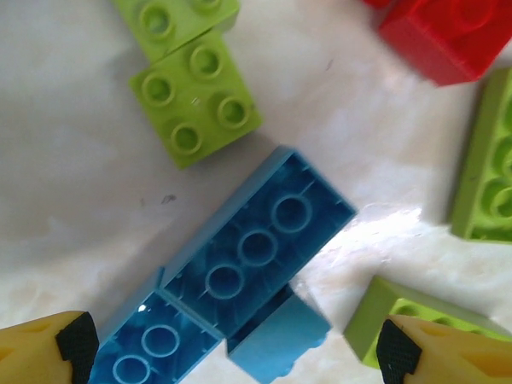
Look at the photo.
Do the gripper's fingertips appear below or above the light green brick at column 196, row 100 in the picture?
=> In the picture, the gripper's fingertips are below the light green brick at column 196, row 100.
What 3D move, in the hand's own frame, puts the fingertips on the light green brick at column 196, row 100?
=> You'd move 1.2 cm left, 5.7 cm up and 3.6 cm forward.
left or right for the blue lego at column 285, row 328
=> Pretty sure it's right.
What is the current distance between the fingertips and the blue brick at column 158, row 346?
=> 4.2 cm in a straight line.
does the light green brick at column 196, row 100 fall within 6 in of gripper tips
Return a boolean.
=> true
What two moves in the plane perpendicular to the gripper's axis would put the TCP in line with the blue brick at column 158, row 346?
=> To center the blue brick at column 158, row 346 on the tool axis, the gripper moves 2.8 cm left and 2.6 cm down.
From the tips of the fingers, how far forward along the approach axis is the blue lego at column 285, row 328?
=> Around 1.6 cm to go.
